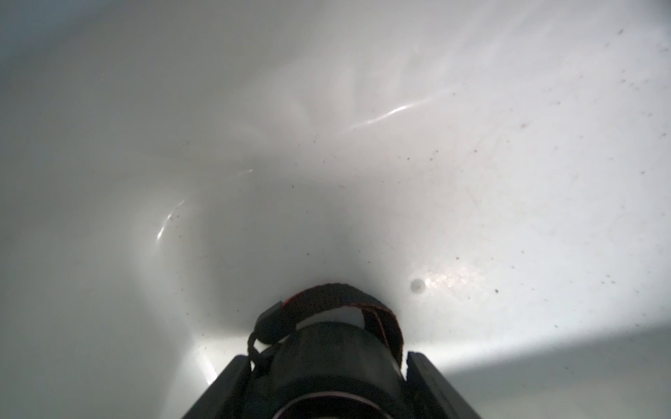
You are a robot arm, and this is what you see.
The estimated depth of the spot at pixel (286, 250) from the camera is 9.6cm.
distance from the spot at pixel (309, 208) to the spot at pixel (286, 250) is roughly 1.9cm
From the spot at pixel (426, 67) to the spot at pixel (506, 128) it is 3.3cm.
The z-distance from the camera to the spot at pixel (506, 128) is 7.9cm.
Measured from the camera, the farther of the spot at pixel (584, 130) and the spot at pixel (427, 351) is the spot at pixel (427, 351).
